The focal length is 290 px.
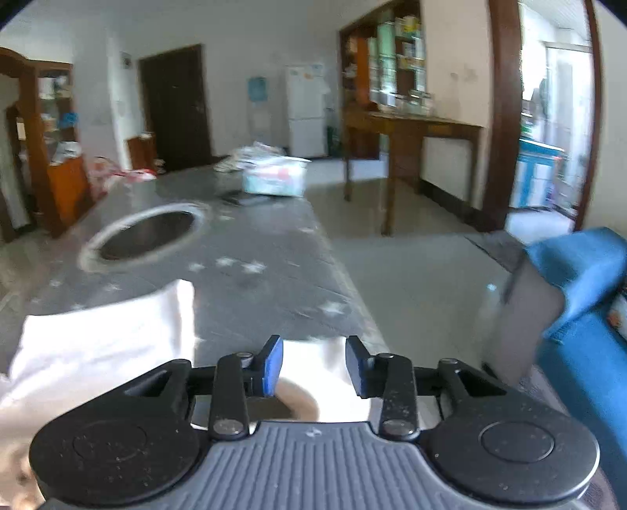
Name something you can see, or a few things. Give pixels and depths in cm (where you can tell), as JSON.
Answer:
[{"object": "garment", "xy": [102, 345], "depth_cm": 26.8}, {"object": "blue sofa", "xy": [579, 314]}, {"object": "wooden side table", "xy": [412, 133], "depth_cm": 157.7}]

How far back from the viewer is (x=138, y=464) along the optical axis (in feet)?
0.125

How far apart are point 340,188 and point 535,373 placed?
96.84 inches

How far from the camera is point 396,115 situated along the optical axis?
175.8cm

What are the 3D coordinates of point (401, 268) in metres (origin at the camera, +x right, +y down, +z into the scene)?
(0.500, -0.015, 1.600)

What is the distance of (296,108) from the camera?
3.590m

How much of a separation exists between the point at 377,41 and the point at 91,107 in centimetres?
387.8

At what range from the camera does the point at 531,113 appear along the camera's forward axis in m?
2.025

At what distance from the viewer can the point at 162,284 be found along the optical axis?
378 millimetres

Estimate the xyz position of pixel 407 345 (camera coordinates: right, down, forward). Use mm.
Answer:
(388, 304, 1126)

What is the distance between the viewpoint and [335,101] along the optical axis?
3913 millimetres

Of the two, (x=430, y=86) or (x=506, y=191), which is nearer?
(x=506, y=191)

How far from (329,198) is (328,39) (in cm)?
300.3

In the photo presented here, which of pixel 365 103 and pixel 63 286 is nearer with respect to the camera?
pixel 63 286

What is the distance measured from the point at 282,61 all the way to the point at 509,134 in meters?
3.430

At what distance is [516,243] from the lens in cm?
178.7

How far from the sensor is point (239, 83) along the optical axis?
357.1 centimetres

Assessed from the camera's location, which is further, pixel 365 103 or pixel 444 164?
pixel 365 103
